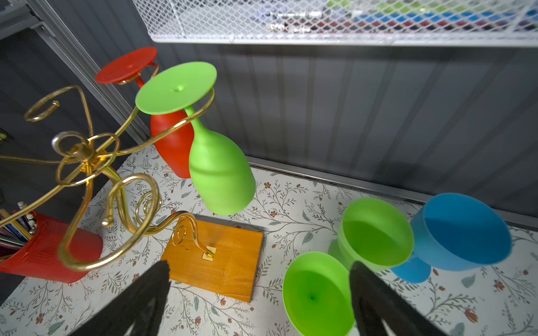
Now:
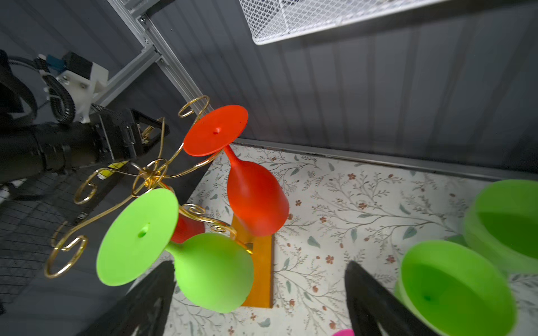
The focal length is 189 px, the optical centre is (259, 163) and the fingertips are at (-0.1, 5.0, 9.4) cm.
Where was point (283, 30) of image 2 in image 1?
[179, 33]
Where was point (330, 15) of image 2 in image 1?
[223, 30]
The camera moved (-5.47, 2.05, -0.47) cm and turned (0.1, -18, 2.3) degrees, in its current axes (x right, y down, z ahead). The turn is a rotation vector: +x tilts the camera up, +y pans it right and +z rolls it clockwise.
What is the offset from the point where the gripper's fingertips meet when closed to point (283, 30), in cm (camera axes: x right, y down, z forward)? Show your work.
Same point in image 1: (179, 33)
Lens distortion: small
Corrected for the turn = (179, 33) rotated by (-0.1, 18, -2.3) degrees = (238, 46)
Shift in x = 238 - 283 = -45 px
Pixels from centre = 238 - 259 = -21 px
Depth = (focal length × move right - pixels from centre × move ahead) / shift = (189 × (-5.47) - (-21) × (-0.47)) / (-45) = (-1033.83 - 9.87) / (-45) = -1043.7 / (-45) = 23.2 cm
Right of the camera ≈ 3.0 cm
Down from the camera ≈ -15.4 cm
Offset = (right, down, depth) - fingertips = (3.0, -15.4, 23.2) - (-0.1, 5.0, 9.4) = (3.1, -20.4, 13.8) cm
Between the fingers? no
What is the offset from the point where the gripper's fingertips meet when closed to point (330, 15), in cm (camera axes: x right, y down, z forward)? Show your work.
Same point in image 1: (223, 30)
Lens distortion: small
Corrected for the turn = (223, 30) rotated by (-0.1, 18, -2.3) degrees = (278, 33)
Shift in x = 278 - 330 = -52 px
Pixels from centre = 278 - 259 = 19 px
Depth = (focal length × move right - pixels from centre × move ahead) / shift = (189 × (-5.47) - 19 × (-0.47)) / (-52) = (-1033.83 - (-8.93)) / (-52) = -1024.9 / (-52) = 19.7 cm
Right of the camera ≈ 7.5 cm
Down from the camera ≈ -14.6 cm
Offset = (right, down, depth) - fingertips = (7.5, -14.6, 19.7) - (-0.1, 5.0, 9.4) = (7.6, -19.6, 10.3) cm
Between the fingers? no
